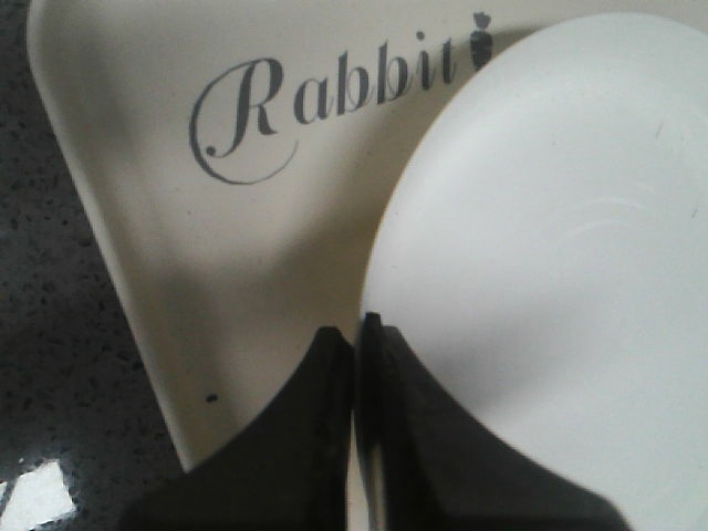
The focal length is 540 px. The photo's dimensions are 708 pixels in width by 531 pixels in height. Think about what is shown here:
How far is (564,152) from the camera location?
0.18 meters

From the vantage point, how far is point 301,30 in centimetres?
15.6

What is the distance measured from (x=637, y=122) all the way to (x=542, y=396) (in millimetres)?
98

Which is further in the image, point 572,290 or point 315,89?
point 572,290

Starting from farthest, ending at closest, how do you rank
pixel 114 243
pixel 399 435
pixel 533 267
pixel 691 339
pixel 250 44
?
pixel 691 339, pixel 533 267, pixel 250 44, pixel 114 243, pixel 399 435

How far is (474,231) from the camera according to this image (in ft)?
0.55

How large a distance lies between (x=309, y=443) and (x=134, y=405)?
82 mm

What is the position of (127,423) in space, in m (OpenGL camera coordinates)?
(-0.057, -0.045, -0.136)

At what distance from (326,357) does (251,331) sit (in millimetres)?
49

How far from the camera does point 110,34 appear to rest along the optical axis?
14.0 cm

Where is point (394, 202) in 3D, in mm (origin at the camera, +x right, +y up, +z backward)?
(11, 11, -157)

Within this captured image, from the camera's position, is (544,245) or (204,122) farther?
(544,245)

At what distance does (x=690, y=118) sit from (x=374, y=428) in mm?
163

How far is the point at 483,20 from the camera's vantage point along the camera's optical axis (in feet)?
0.57

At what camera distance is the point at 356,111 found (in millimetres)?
160

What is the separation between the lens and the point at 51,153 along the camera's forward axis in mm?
135

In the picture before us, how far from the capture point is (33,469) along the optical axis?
0.422ft

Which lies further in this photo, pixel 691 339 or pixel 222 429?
pixel 691 339

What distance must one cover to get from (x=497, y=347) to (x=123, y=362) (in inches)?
4.23

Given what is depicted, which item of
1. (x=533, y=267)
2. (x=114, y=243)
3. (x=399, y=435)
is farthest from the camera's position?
(x=533, y=267)

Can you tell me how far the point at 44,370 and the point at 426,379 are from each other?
0.09 m

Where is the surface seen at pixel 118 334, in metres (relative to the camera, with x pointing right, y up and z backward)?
(-0.059, -0.024, -0.137)

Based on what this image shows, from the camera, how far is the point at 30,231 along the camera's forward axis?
133 mm
